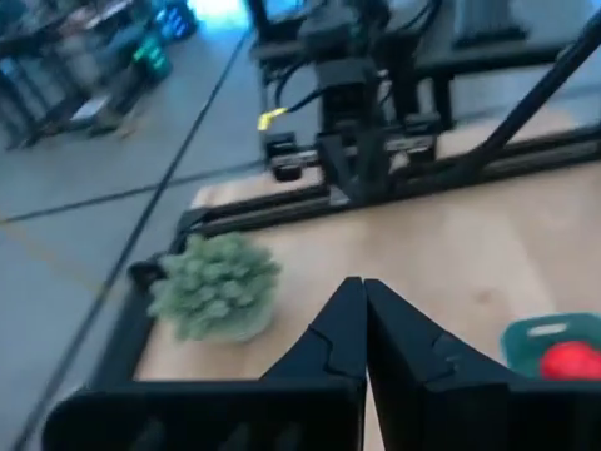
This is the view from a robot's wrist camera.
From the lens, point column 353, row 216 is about 66.7 cm away.
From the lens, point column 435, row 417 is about 5.5 cm away.
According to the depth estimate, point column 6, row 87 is 403.4 cm from the camera.
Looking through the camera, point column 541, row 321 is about 37.3 cm away.
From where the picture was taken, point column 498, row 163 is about 62.9 cm away.
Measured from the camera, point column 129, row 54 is 455.2 cm away.
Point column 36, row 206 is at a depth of 317.7 cm.
